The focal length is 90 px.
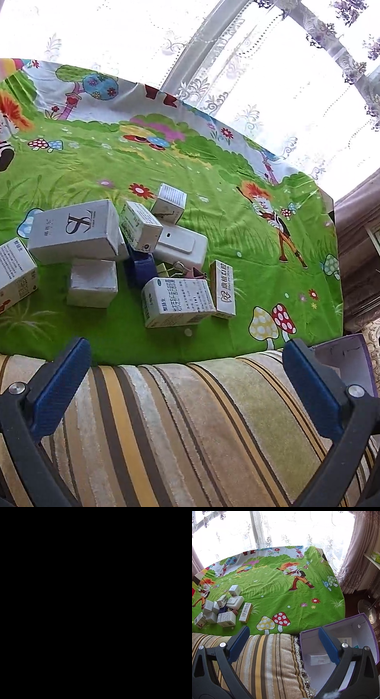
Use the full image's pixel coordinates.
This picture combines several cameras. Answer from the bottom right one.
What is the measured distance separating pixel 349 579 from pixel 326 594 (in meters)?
0.77

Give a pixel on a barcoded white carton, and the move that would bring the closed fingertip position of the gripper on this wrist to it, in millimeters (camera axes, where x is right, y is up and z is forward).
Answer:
(346, 640), offset (239, -113, 143)

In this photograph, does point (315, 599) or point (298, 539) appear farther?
point (298, 539)

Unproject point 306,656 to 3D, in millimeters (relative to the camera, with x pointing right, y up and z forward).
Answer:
(78, -196, 293)

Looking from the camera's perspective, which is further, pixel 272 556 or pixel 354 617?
pixel 272 556

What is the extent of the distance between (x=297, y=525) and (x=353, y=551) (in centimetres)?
56.3

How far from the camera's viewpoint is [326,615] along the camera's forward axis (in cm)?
29.0

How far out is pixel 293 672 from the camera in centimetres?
14.4

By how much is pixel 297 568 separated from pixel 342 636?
422mm

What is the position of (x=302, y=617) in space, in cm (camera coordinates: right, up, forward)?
(5.6, -4.1, 29.4)

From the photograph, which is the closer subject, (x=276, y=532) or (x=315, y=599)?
(x=315, y=599)

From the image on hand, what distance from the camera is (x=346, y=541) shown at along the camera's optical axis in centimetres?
56.6

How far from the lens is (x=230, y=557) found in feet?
1.82

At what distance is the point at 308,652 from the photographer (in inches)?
11.73

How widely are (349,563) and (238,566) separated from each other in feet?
3.35

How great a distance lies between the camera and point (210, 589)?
1.410 feet

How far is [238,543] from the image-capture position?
0.56 m

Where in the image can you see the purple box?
(369, 626)

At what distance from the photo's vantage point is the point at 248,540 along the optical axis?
1.862 ft
